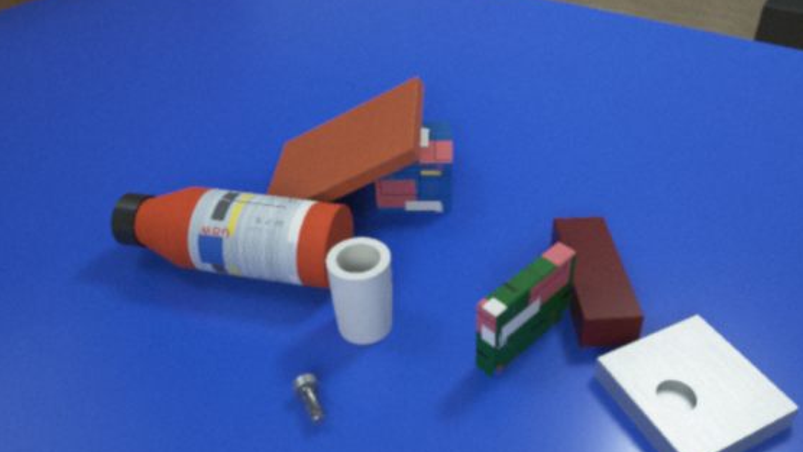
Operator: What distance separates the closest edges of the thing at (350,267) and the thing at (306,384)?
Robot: about 3.0 centimetres
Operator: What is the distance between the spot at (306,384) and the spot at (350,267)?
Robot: about 6.1 centimetres
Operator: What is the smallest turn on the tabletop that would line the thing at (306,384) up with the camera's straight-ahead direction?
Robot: about 21°
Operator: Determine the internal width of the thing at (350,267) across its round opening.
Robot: about 2.1 centimetres
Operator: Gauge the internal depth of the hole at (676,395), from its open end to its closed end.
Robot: about 0.6 centimetres
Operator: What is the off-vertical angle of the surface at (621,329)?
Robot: about 0°
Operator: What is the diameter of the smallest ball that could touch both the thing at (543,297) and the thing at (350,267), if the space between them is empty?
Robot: about 4.7 centimetres
